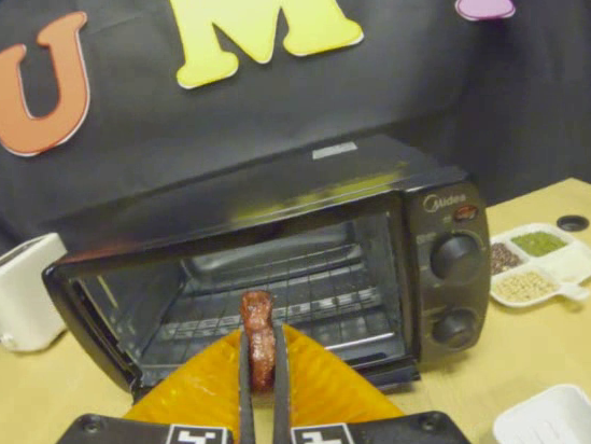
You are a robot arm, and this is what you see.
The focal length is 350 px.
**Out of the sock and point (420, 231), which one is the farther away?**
I can't spot any sock.

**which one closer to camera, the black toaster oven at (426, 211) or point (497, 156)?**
the black toaster oven at (426, 211)

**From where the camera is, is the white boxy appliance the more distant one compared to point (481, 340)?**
yes

